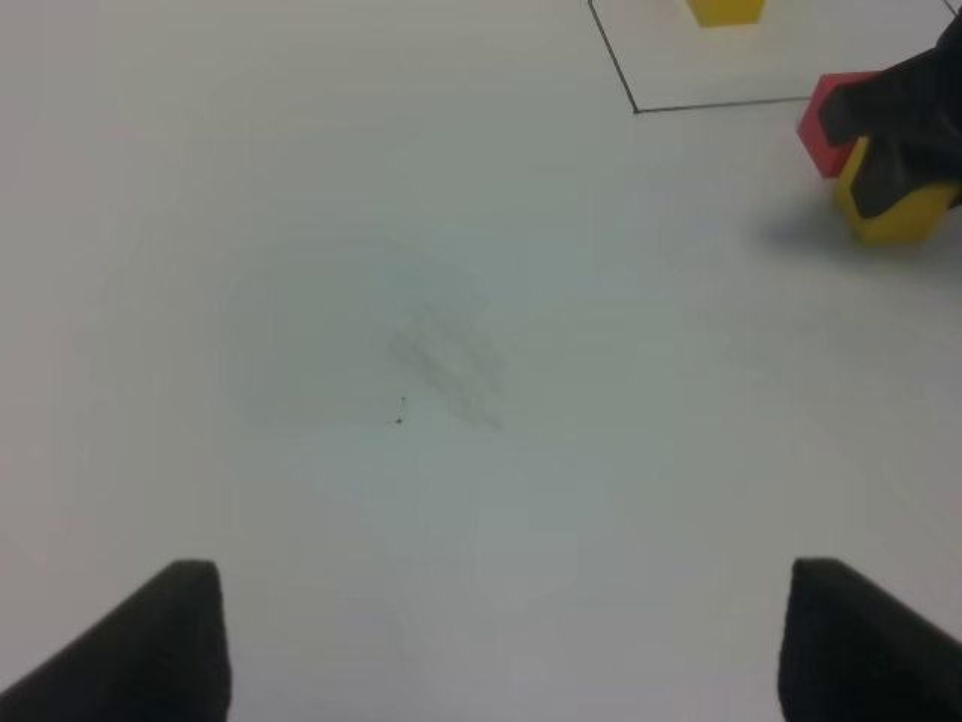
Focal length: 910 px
Q: Where's the yellow block located at (910, 221) relative to the claw, left or right?
A: right
Q: How far past the fingertips, in the pointing direction, is the red block located at (830, 158)? [mm] Roughly is fine. Leave out the unit.
A: 397
Q: How far do I shift left or right to line up with the red block located at (830, 158)? [mm] Roughly is fine.
A: right by 183
